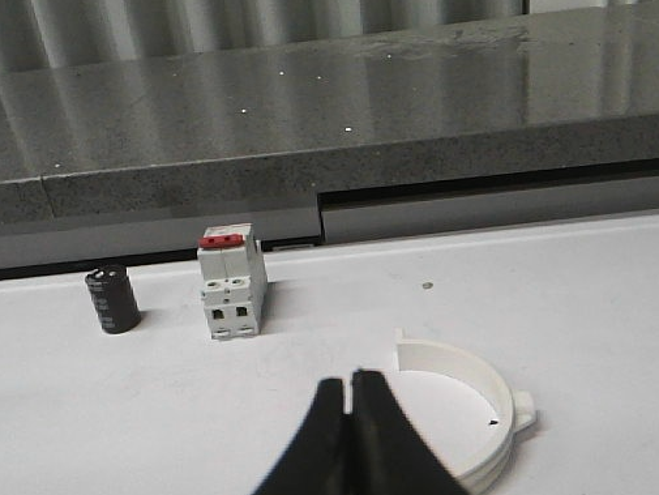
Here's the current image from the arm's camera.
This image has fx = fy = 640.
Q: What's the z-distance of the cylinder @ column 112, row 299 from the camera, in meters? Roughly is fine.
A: 0.49
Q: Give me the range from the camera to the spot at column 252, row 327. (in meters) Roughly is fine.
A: 0.47
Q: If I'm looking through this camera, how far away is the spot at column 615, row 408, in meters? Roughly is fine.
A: 0.37
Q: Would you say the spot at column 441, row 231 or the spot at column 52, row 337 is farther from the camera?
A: spot at column 441, row 231
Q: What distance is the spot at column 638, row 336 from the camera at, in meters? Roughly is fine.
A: 0.42
